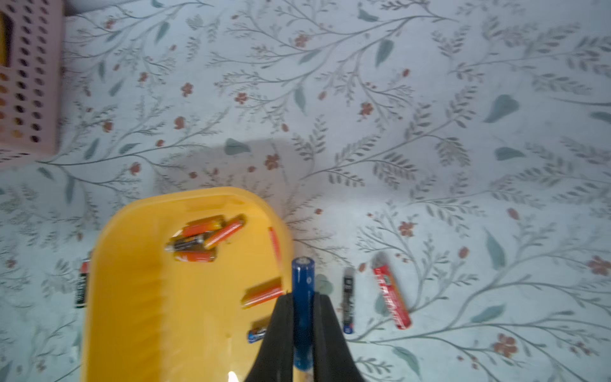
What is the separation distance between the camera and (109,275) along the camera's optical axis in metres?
0.179

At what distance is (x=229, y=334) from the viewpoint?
20.6cm

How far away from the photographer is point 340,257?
20.0 centimetres

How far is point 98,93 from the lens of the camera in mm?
290

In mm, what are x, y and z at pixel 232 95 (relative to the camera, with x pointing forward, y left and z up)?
(250, 83, 100)

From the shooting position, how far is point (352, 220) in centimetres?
20.3

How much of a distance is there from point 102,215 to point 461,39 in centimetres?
43.8

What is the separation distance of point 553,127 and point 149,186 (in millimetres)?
408

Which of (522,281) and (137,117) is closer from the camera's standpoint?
(522,281)

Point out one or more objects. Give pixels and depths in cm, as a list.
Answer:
- thin black battery (348,299): 18.5 cm
- red battery (391,298): 17.6 cm
- storage box (133,298): 19.4 cm
- tabletop (430,131): 20.2 cm
- blue battery (302,278): 8.7 cm

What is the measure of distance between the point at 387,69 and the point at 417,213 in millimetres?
138

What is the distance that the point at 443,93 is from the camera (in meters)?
0.205

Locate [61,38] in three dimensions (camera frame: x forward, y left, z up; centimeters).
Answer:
(31.1, 35.4, 20.2)

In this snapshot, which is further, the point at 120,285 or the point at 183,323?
the point at 183,323

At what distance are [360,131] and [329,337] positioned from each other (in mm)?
182

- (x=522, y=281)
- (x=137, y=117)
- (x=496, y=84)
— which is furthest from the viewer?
(x=137, y=117)

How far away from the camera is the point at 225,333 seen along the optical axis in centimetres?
20.7

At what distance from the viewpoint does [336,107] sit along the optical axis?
0.223 metres
